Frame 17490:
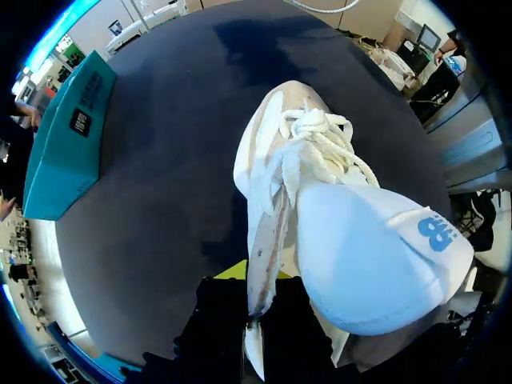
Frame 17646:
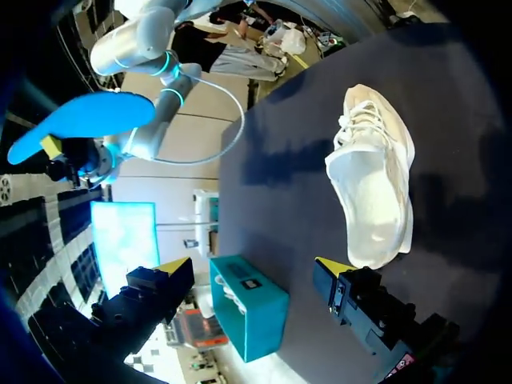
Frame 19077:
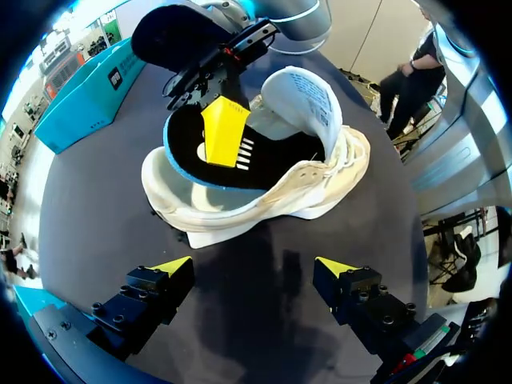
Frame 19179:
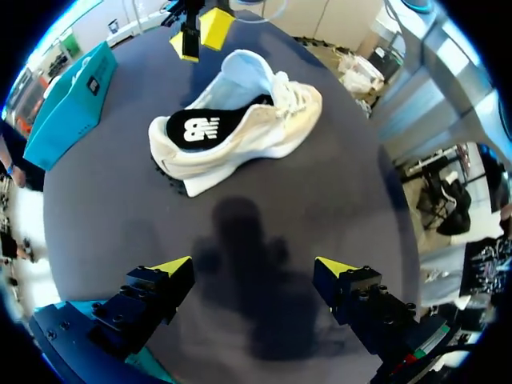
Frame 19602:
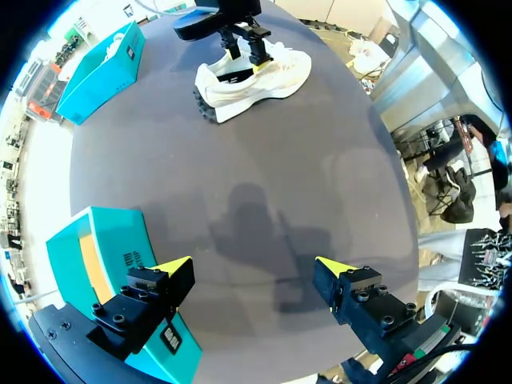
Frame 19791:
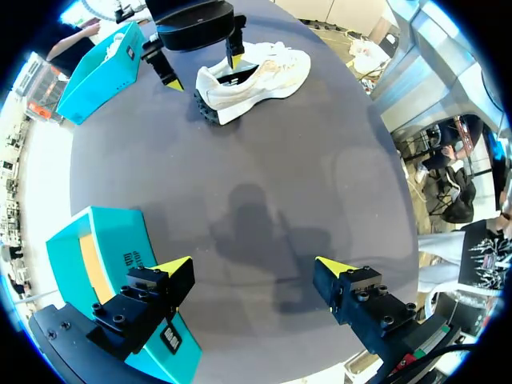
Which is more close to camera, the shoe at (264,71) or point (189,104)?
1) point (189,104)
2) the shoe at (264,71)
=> 2
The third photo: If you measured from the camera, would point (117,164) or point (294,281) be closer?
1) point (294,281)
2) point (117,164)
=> 1
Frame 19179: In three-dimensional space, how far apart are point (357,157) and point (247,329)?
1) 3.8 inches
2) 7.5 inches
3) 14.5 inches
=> 3
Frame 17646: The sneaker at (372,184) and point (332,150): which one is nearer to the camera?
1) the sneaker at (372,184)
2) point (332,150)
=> 1
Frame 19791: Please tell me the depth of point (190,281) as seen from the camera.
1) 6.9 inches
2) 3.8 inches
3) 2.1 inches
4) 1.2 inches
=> 2
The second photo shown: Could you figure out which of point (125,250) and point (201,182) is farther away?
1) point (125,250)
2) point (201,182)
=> 2
